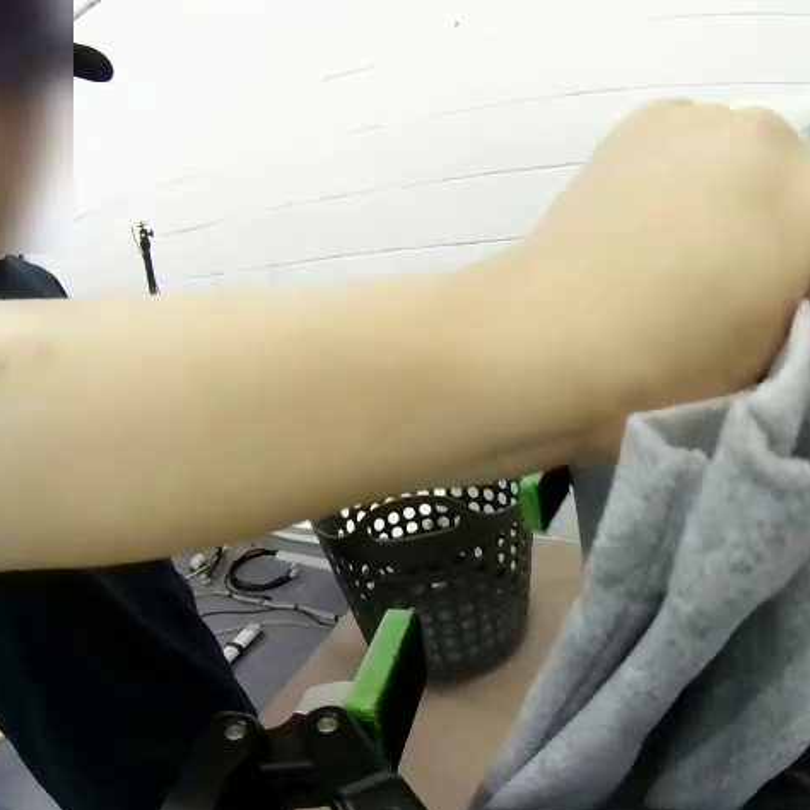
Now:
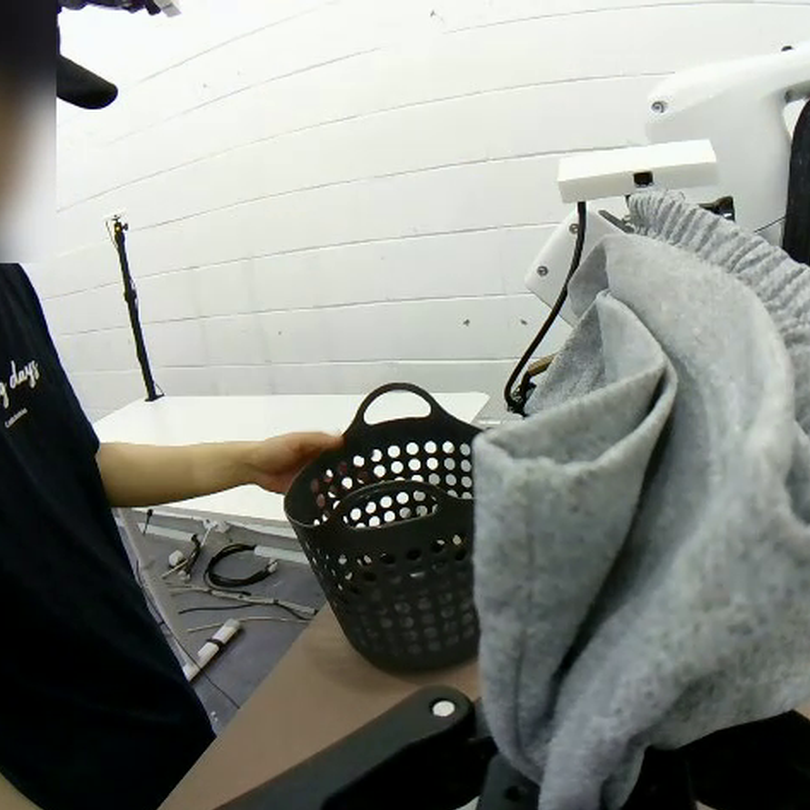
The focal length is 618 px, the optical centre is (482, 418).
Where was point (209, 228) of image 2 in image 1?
[232, 235]
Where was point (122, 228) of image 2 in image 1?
[147, 234]
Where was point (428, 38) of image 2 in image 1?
[449, 48]
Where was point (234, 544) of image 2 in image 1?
[256, 548]
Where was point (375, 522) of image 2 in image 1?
[397, 532]
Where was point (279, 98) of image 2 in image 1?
[301, 107]
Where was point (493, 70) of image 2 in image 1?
[514, 81]
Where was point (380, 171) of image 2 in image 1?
[402, 181]
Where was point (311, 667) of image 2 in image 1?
[333, 674]
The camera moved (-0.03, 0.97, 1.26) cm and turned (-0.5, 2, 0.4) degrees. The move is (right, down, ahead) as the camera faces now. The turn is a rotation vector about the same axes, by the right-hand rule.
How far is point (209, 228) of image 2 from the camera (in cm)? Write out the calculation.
Match in image 1: (232, 235)
Lens distortion: too large to triangulate
Depth ≈ 198.8 cm
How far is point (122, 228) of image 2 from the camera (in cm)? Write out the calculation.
Match in image 1: (147, 234)
Lens distortion: too large to triangulate
Depth ≈ 158.5 cm
